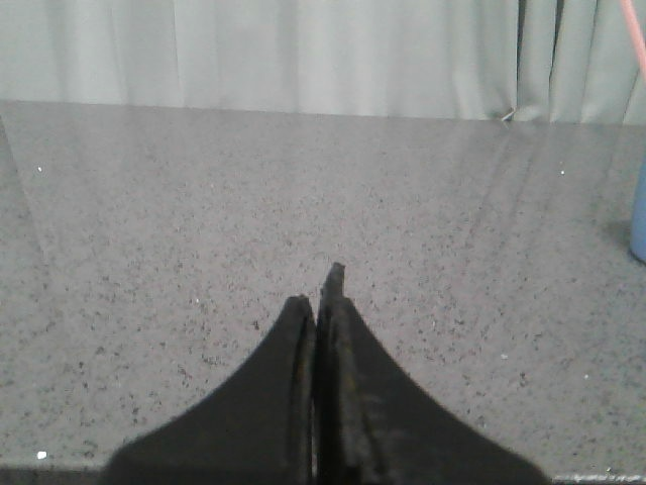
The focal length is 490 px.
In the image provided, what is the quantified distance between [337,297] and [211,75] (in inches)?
27.91

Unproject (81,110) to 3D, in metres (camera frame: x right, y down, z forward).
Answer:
(-0.363, -0.163, 0.746)

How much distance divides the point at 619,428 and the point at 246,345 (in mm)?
199

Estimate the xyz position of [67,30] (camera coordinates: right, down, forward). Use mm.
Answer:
(-383, -282, 745)

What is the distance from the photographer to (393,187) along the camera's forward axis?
522mm

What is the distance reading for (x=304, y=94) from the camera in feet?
2.571

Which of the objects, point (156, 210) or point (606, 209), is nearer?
point (156, 210)

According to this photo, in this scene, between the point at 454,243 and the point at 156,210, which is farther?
the point at 156,210

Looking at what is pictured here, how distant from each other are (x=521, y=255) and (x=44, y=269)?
36.1 centimetres

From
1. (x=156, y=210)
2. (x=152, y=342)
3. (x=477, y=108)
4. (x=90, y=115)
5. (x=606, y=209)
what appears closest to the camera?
(x=152, y=342)

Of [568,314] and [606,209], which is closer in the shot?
[568,314]

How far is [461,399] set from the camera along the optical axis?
0.260 meters

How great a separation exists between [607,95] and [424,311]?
64.2 cm

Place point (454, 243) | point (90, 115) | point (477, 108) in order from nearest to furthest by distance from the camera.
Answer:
point (454, 243) < point (90, 115) < point (477, 108)

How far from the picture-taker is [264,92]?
776 millimetres

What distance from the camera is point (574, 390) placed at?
0.883ft

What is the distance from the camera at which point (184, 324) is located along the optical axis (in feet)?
1.003

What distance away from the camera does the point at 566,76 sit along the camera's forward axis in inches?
30.17

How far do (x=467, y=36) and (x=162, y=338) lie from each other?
2.125 ft

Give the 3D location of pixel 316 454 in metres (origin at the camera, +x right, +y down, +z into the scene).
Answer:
(-0.001, 0.046, 0.097)

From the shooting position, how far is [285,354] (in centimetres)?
9.0

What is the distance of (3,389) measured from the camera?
25.5 centimetres

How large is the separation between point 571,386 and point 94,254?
1.092 feet
